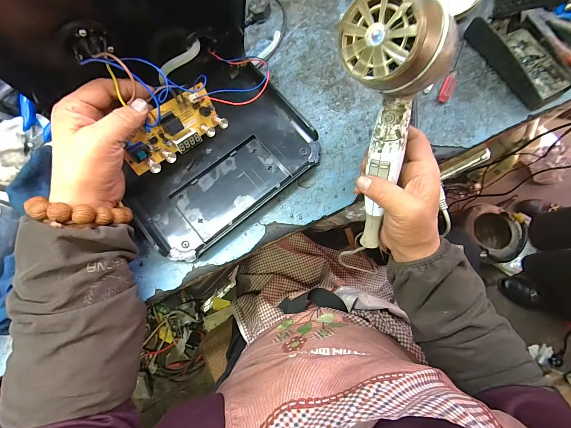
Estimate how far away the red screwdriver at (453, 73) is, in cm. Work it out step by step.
Opposite edges: (465, 40), (438, 103)
Real size across the line of sight ~ 10.3 cm
Size in the image = sqrt((465 - 438)**2 + (103 - 40)**2) = 69 px
Focal length ~ 270 px
Distance from the camera = focal length * real size / size in the image = 270 * 10.3 / 69 = 40.3 cm
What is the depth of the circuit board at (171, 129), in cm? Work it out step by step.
Opposite edges: (125, 160), (212, 102)
Real size across the line of sight ~ 12.7 cm
Size in the image = sqrt((212 - 125)**2 + (160 - 102)**2) = 105 px
Distance from the camera = focal length * real size / size in the image = 270 * 12.7 / 105 = 32.7 cm
